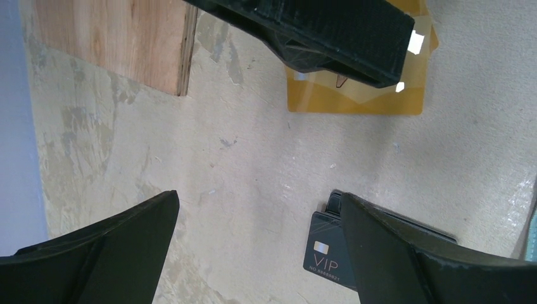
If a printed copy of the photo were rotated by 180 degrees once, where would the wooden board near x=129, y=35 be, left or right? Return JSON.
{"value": "right"}
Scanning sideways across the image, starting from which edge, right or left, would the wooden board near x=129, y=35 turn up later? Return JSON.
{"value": "right"}
